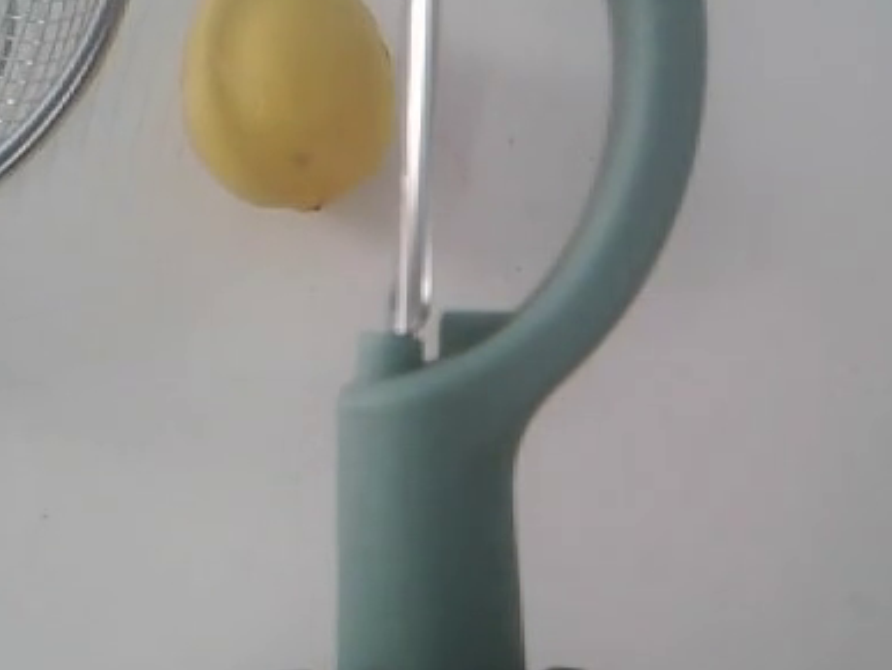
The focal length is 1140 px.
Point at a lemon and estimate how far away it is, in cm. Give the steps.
Position in the image: (287, 68)
Endpoints: (183, 84), (394, 84)
Size in the image = 394 - 183 = 211 px
Real size ≈ 5.4 cm
Distance from the camera = focal length · real size / size in the image = 1140 · 5.4 / 211 = 29.2 cm
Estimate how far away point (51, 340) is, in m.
0.33
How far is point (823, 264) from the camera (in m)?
0.34
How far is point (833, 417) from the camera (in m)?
0.34
